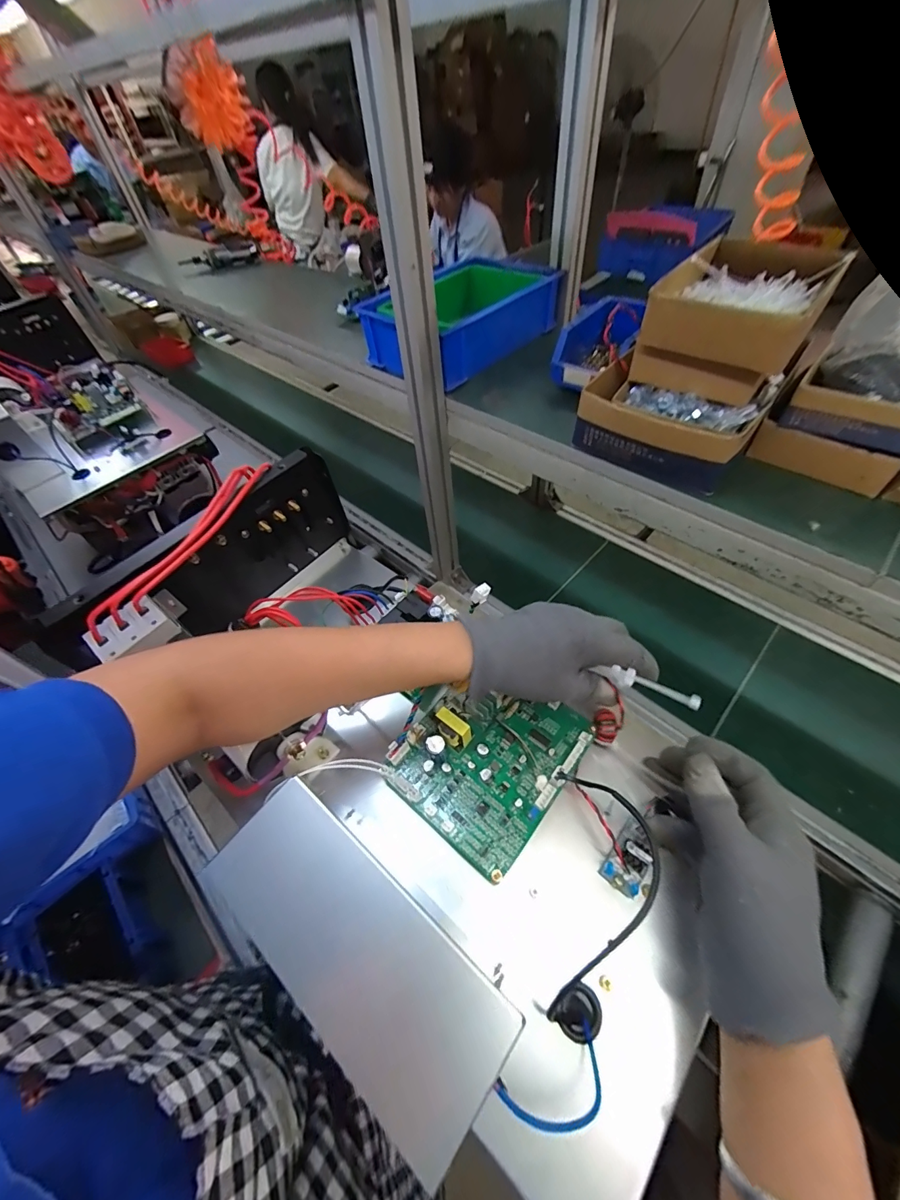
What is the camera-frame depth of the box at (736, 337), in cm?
47.7
